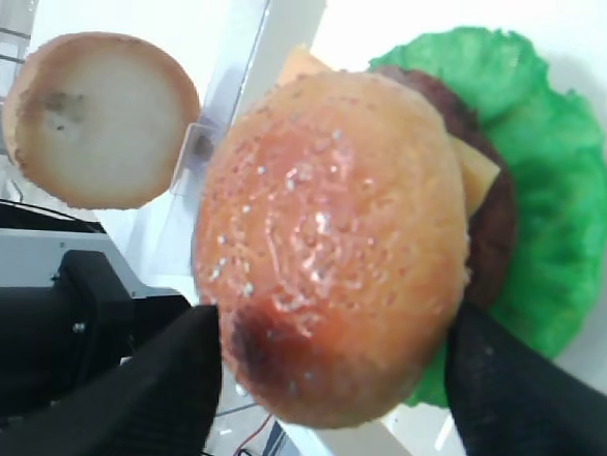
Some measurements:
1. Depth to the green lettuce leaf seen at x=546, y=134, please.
Relative to the camera, the green lettuce leaf sits at a depth of 136 millimetres.
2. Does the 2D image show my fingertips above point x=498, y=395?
Yes.
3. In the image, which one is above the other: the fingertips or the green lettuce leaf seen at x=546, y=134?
In the image, the green lettuce leaf seen at x=546, y=134 is above the fingertips.
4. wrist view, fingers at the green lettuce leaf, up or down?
As shown by the wrist cam, the gripper reaches the green lettuce leaf in aim by moving up.
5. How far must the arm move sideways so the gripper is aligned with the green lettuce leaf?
Compared with the fingertips, the green lettuce leaf sits off to the side by 57 millimetres to the right.
